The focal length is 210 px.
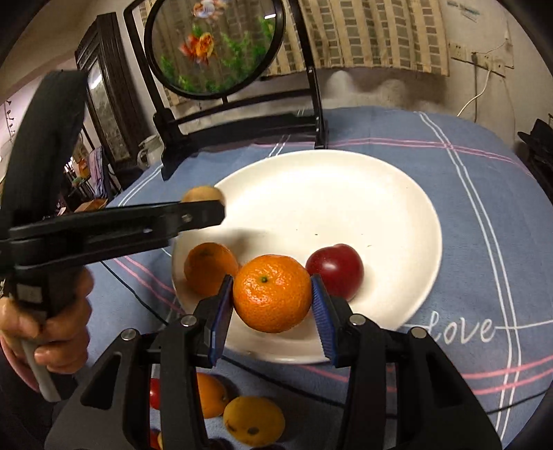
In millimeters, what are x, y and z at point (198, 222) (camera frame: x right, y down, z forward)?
(-50, -2, 135)

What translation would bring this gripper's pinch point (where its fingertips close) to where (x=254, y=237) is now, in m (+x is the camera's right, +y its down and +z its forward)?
(-0.021, -0.025, 0.094)

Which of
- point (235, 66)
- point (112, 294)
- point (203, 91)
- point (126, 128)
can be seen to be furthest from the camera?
point (126, 128)

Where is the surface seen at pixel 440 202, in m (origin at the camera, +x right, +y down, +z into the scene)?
(0.188, -0.026, 0.184)

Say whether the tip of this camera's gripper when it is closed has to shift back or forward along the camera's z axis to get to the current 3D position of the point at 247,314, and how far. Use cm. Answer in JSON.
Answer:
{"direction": "back", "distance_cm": 3.0}

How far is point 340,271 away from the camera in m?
0.129

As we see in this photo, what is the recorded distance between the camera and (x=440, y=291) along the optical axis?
12.7 cm

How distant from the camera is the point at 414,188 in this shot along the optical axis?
177 mm

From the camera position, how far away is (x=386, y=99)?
2.408ft

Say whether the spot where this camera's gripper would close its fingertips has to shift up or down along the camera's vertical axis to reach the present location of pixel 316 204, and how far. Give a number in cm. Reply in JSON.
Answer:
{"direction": "up", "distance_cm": 6.1}

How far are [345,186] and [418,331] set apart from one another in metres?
0.200

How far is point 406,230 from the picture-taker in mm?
168

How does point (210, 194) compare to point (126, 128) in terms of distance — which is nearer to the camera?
point (210, 194)

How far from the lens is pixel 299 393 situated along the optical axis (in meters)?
0.108

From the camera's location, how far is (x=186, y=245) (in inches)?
8.06

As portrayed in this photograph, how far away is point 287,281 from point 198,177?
0.321 m

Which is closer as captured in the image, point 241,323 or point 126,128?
point 241,323

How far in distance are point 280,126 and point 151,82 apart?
1.054 feet

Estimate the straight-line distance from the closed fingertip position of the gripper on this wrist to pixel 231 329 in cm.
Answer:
5.2

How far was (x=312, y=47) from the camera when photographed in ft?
1.968

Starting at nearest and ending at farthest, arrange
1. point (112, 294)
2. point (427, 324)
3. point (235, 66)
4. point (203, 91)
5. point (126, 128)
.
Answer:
point (427, 324)
point (112, 294)
point (235, 66)
point (203, 91)
point (126, 128)

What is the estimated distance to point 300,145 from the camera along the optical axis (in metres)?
0.367

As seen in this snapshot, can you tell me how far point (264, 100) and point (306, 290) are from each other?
34.2cm

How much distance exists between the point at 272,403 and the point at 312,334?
0.057 metres

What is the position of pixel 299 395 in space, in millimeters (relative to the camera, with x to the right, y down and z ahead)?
(17, 112, 107)

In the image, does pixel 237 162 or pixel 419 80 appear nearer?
pixel 237 162

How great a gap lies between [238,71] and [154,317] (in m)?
0.389
